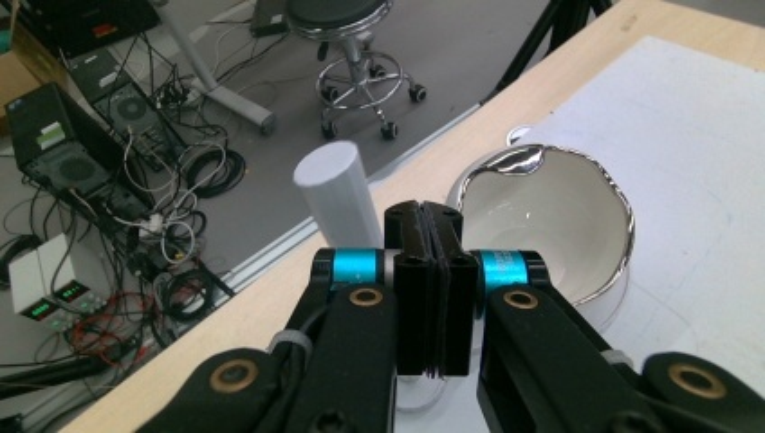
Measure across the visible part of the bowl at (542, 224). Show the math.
Real size ≈ 12.9 cm
Edges: (471, 166), (628, 264)
Size in the image = √((628 - 471)² + (264 - 166)²) = 185 px
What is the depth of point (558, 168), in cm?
30.2
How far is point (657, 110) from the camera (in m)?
0.43
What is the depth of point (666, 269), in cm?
33.5
